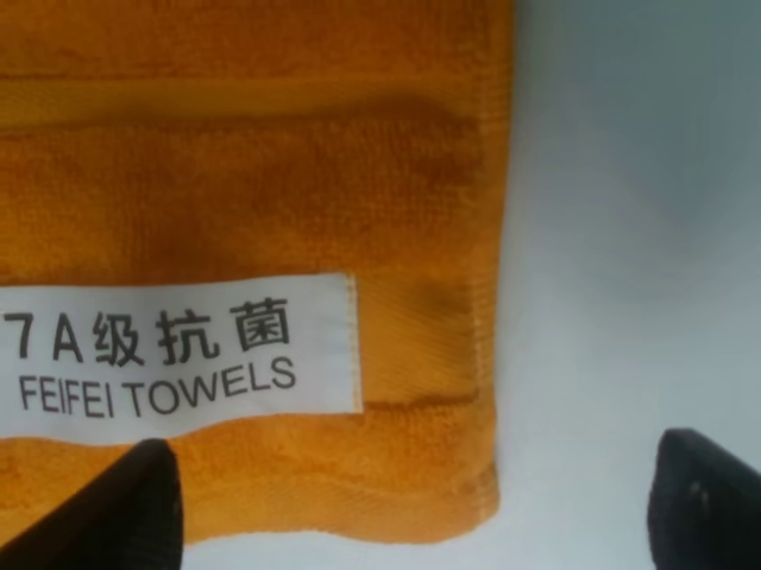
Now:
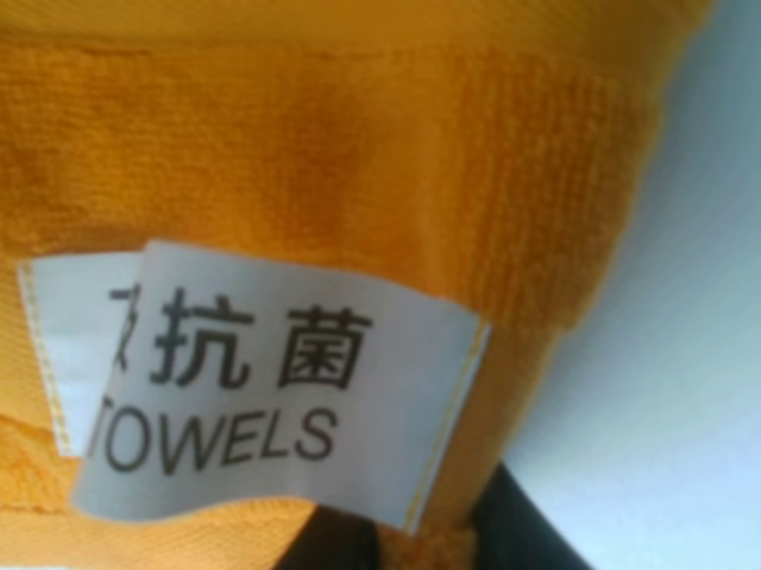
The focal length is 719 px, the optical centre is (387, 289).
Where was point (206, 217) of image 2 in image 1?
[83, 248]
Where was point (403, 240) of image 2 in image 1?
[229, 244]
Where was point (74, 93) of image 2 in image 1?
out of view
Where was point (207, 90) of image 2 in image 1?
[72, 156]
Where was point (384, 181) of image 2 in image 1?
[211, 203]
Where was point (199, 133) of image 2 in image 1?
[69, 187]
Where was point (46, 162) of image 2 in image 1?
out of view
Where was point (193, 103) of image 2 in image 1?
[63, 167]
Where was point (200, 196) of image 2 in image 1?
[77, 233]
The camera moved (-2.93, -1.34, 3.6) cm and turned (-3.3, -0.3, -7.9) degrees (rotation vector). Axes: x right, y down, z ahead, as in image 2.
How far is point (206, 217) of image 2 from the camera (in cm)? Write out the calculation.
In image 1: (83, 248)
Lens distortion: small
With the camera's turn undone = (83, 248) rotated by (3.3, 0.3, 7.9) degrees = (97, 165)
Shift in x = 97 - 206 = -109 px
Pixels from centre = 97 - 387 = -290 px
Depth = (focal length * move right - pixels from centre * move ahead) / shift = (719 * (-2.93) - (-290) * 3.6) / (-109) = (-2106.67 - (-1044)) / (-109) = -1062.67 / (-109) = 9.7 cm
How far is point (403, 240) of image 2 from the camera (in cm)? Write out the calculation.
In image 1: (229, 244)
Lens distortion: small
With the camera's turn undone = (229, 244) rotated by (3.3, 0.3, 7.9) degrees = (243, 181)
Shift in x = 243 - 403 = -160 px
Pixels from centre = 243 - 387 = -144 px
Depth = (focal length * move right - pixels from centre * move ahead) / shift = (719 * (-2.93) - (-144) * 3.6) / (-160) = (-2106.67 - (-518.4)) / (-160) = -1588.27 / (-160) = 9.9 cm
